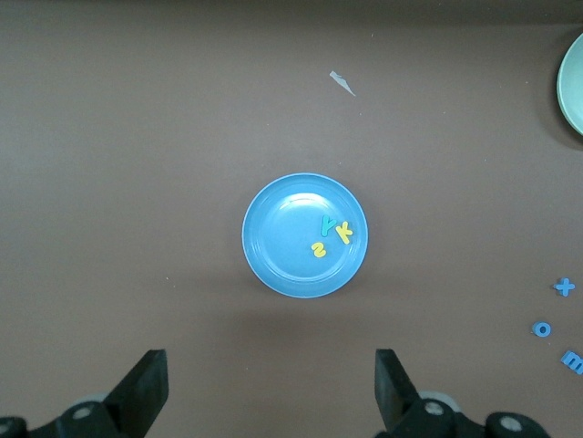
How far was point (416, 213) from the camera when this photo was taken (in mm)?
576

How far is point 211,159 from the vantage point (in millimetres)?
578

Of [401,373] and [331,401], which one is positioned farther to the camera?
[331,401]

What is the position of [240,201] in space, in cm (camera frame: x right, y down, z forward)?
(-8.8, -3.5, 58.0)

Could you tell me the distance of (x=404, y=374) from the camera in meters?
0.13

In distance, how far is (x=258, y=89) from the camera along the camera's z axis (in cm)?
57.1

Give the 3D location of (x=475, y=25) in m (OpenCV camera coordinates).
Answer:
(0.291, -0.316, 0.560)

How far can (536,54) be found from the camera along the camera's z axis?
56.0cm

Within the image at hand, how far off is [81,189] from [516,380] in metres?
0.79

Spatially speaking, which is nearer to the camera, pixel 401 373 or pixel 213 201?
pixel 401 373

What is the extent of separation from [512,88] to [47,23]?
2.500ft

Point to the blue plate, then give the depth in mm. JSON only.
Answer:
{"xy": [282, 236], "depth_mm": 573}

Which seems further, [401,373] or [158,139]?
[158,139]

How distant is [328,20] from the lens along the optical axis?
0.56 meters

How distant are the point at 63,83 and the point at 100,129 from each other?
3.80 inches

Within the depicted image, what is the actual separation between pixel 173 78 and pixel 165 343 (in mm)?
441

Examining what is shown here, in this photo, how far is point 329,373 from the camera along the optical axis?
1.938 ft

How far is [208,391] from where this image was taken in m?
0.60
